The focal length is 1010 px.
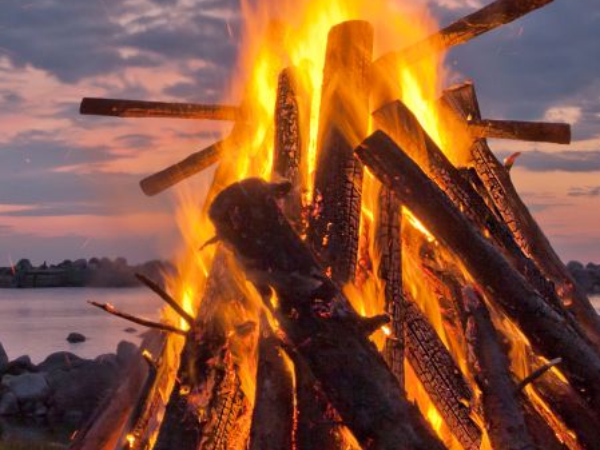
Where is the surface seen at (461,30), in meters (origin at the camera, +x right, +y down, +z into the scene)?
(1.36, -1.64, 8.45)

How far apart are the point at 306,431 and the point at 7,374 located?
891 inches

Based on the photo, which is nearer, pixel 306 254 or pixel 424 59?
pixel 306 254

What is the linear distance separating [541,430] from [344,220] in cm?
213

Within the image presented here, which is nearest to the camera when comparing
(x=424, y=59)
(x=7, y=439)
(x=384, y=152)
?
(x=384, y=152)

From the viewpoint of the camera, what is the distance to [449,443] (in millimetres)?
7301

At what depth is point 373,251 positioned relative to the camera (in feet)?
25.3

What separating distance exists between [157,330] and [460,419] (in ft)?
10.2

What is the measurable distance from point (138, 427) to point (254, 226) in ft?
7.67

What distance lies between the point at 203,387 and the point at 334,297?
130 cm

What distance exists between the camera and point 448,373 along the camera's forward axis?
7.18m

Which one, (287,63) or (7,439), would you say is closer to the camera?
(287,63)

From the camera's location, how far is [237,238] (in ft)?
22.2

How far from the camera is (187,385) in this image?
7211mm

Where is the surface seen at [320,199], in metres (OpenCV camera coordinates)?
(0.15, -0.19, 7.66)

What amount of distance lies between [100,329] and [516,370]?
5098 cm

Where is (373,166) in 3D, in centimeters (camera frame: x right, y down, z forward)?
(54, -43, 743)

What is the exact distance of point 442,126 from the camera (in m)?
8.98

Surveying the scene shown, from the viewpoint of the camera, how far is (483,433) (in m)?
7.05

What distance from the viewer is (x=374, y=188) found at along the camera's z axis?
26.1ft

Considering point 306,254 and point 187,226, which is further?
point 187,226

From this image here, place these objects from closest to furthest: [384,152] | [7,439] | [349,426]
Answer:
[349,426] < [384,152] < [7,439]

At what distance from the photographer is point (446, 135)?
903cm
